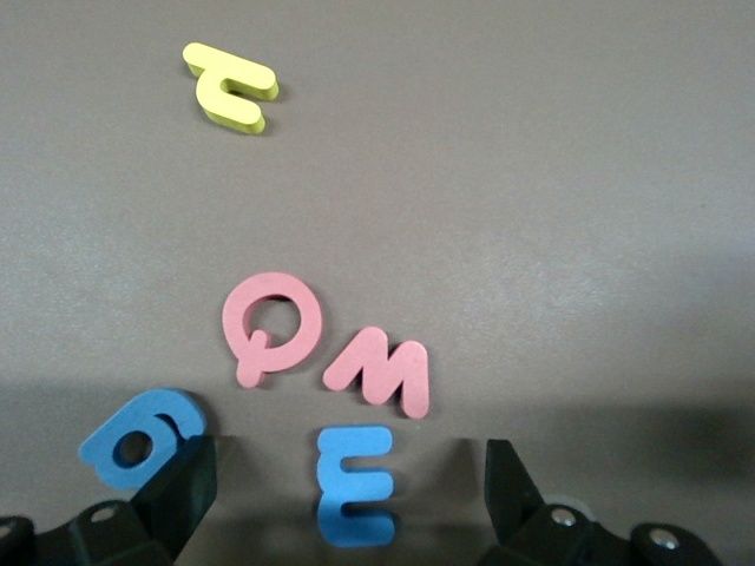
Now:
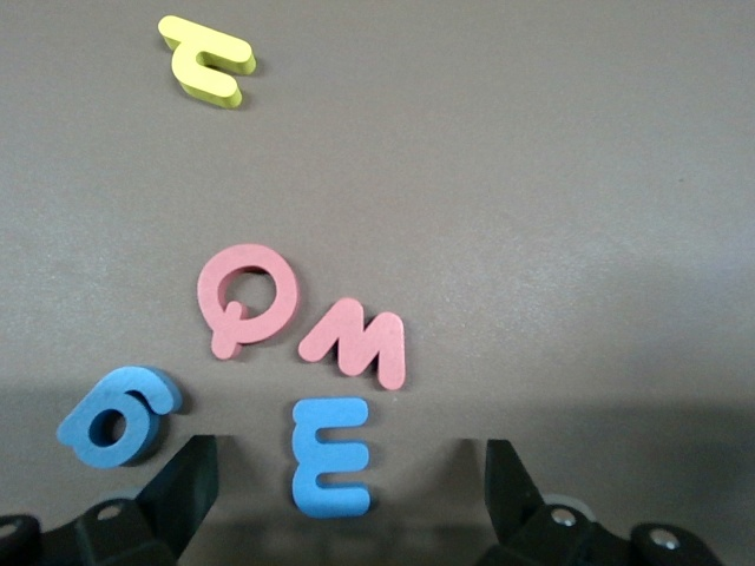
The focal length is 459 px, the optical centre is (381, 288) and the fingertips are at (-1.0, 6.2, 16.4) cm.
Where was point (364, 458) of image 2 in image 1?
[389, 488]
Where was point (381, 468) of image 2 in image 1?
[403, 494]
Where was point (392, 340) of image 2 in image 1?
[416, 369]
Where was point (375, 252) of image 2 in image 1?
[398, 280]
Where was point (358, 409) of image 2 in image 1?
[382, 439]
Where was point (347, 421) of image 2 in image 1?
[371, 450]
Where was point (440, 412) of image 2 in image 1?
[460, 433]
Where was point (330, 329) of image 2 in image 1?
[355, 358]
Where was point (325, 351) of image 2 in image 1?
[349, 381]
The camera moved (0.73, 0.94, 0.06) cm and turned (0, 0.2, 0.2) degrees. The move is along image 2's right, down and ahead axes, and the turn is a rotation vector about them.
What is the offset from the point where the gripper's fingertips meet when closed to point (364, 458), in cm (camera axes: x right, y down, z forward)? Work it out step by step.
Same point in image 1: (389, 488)
Lens distortion: small
With the camera's turn undone = (389, 488) rotated by (0, -0.2, -0.2) degrees = (388, 488)
Disparity in y = 488 − 458 = 30 px
Pixels from centre = 488 − 288 = 200 px
Depth = (focal length × move down − pixels from centre × move ahead) ÷ disparity = (459 × 0.94 − 200 × 0.06) ÷ 30 = (431.46 − 12) ÷ 30 = 419.46 ÷ 30 = 14.0 cm
Right of the camera = (x − centre x) × depth ÷ focal length = (364 − 381) × 14.0 ÷ 459 = -0.5 cm
Down from the camera = (y − centre y) × depth ÷ focal length = (458 − 288) × 14.0 ÷ 459 = 5.2 cm
Offset = (right, down, depth) − fingertips = (-0.5, 5.2, 14.0) − (-1.0, 6.2, 16.4) = (0.5, -1.0, -2.4) cm
Is that point where the fingertips would close? maybe
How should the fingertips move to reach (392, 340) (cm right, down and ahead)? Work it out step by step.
Same point in image 1: (416, 369)
Lens distortion: small
With the camera's turn undone = (416, 369) rotated by (0, -0.2, -0.2) degrees = (415, 369)
Disparity in y = 369 − 340 = 29 px
Pixels from centre = 369 − 288 = 81 px
Depth = (focal length × move down − pixels from centre × move ahead) ÷ disparity = (459 × 0.94 − 81 × 0.06) ÷ 29 = (431.46 − 4.86) ÷ 29 = 426.6 ÷ 29 = 14.7 cm
Right of the camera = (x − centre x) × depth ÷ focal length = (392 − 381) × 14.7 ÷ 459 = 0.4 cm
Down from the camera = (y − centre y) × depth ÷ focal length = (340 − 288) × 14.7 ÷ 459 = 1.7 cm
Offset = (right, down, depth) − fingertips = (0.4, 1.7, 14.7) − (-1.0, 6.2, 16.4) = (1.4, -4.5, -1.7) cm
Is that point where the fingertips would close? no
